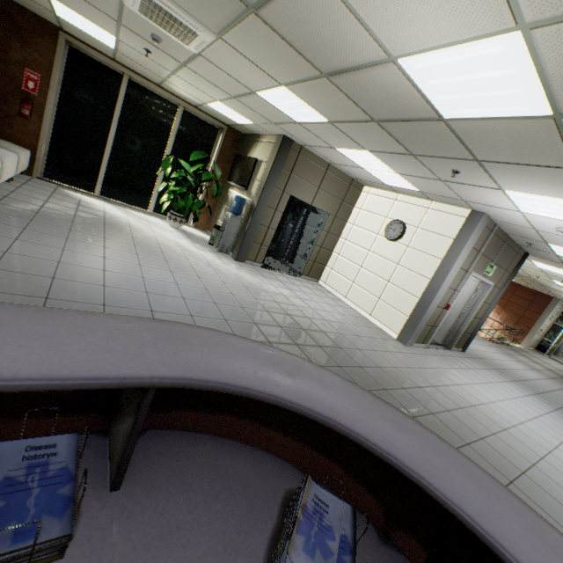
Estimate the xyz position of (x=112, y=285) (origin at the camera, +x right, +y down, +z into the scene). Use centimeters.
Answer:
(-217, 5, 361)

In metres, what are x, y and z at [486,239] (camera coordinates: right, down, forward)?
(4.60, -0.94, 6.34)

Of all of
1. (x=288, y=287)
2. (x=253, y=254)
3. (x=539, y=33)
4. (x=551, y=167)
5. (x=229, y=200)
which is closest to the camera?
(x=539, y=33)

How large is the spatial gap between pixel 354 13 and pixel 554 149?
7.56 ft

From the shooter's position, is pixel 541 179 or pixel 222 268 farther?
pixel 222 268

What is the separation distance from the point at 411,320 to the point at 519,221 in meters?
2.82

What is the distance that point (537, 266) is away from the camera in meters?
9.13

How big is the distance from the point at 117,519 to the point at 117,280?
3534 millimetres

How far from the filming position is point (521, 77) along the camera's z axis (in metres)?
2.07

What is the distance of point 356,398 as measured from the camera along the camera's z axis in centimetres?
110

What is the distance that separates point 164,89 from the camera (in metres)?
7.38

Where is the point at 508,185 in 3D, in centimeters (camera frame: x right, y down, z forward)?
(322, -136, 398)

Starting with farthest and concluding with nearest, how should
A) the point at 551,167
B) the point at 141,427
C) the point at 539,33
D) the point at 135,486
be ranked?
the point at 551,167 → the point at 539,33 → the point at 135,486 → the point at 141,427

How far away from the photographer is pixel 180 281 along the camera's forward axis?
4.63 metres

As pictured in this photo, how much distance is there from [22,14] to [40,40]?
0.42 m

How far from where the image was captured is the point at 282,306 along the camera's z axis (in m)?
5.59

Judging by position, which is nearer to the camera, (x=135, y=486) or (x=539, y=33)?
(x=135, y=486)

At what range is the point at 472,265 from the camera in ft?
21.4

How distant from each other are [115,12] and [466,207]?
699cm

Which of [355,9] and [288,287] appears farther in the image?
[288,287]

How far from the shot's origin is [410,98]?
294 centimetres

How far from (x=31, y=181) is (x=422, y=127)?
8.06m

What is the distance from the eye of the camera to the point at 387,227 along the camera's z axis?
7.52 metres
